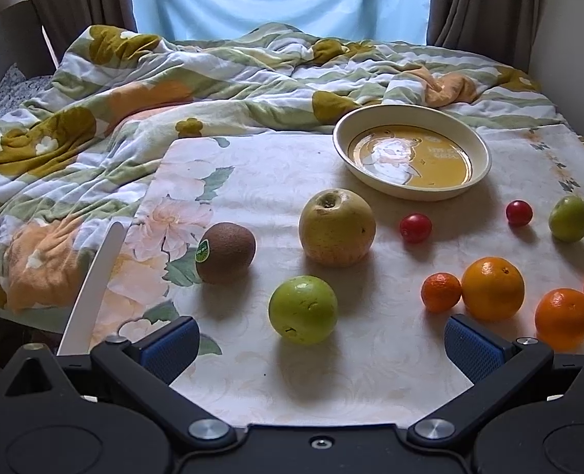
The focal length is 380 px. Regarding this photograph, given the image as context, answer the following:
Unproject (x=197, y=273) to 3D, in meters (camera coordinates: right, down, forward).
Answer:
(-0.083, 0.032, 0.328)

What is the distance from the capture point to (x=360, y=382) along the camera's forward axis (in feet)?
0.886

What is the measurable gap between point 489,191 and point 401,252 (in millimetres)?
160

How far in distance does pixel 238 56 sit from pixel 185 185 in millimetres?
716

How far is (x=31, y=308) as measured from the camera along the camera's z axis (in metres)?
0.630

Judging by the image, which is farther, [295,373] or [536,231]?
[536,231]

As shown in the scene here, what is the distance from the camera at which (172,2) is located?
1.373 meters

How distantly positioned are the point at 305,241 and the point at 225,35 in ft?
4.836

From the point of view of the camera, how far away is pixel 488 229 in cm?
37.2

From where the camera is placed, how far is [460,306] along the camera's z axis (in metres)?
0.308

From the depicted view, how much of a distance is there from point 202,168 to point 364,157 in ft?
0.661

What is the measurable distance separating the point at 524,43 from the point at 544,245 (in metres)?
1.312

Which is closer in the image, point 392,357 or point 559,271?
point 392,357

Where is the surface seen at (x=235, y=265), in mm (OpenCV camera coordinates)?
(-49, 25, 327)

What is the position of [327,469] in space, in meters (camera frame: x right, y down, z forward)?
(0.005, 0.037, 0.053)

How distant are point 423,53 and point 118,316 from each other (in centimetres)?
129.5

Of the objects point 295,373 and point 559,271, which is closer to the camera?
point 295,373

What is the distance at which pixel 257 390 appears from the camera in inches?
10.68

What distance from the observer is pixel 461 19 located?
1.228m

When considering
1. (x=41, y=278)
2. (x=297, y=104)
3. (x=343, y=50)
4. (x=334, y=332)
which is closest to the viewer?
(x=334, y=332)

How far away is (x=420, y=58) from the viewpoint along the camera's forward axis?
115.3 centimetres

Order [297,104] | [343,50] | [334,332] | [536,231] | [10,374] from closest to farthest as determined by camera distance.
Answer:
[10,374], [334,332], [536,231], [297,104], [343,50]

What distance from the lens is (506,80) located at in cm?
104.2
